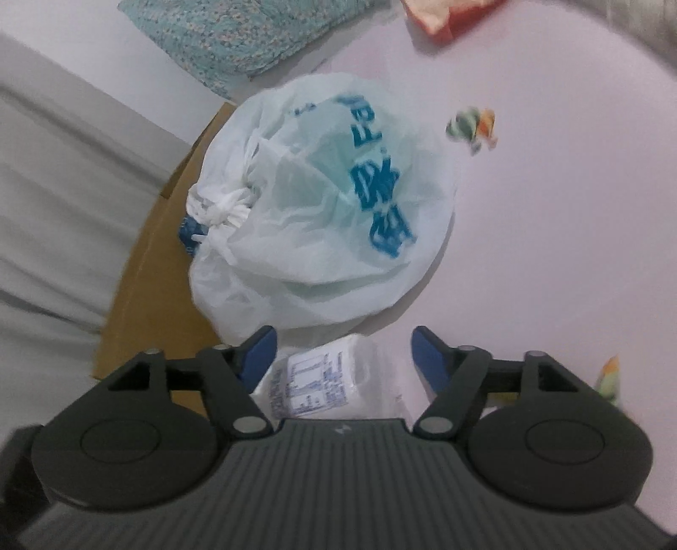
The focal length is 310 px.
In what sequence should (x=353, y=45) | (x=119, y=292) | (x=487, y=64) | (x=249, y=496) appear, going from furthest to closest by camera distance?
(x=353, y=45) → (x=119, y=292) → (x=487, y=64) → (x=249, y=496)

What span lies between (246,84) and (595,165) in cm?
210.4

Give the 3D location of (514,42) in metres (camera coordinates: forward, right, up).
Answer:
(0.191, 0.145, 0.181)

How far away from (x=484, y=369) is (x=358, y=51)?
21.26 inches

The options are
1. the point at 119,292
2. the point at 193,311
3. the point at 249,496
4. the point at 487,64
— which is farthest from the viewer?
the point at 119,292

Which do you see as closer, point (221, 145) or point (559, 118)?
point (559, 118)

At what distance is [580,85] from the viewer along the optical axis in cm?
13.1

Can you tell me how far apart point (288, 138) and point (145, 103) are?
173.4 cm

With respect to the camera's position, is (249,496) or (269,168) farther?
(269,168)

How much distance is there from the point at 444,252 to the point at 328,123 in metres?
0.10

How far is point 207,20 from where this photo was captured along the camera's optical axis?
136.5 centimetres

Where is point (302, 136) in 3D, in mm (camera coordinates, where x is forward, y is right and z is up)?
(167, -22, 67)

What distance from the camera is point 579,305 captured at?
0.10 metres

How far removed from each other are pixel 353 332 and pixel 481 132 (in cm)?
16.2

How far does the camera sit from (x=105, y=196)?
4.341ft

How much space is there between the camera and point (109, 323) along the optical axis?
417 mm

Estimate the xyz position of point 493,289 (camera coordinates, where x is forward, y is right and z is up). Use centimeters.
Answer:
(14.4, 7.5, -1.6)

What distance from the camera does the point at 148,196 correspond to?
1.54 meters

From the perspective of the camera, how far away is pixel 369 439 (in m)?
0.06

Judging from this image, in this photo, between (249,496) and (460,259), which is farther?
(460,259)

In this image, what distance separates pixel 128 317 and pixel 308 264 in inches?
6.90

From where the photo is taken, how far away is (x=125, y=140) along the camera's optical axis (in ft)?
4.57

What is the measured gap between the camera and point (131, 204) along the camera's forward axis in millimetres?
1443
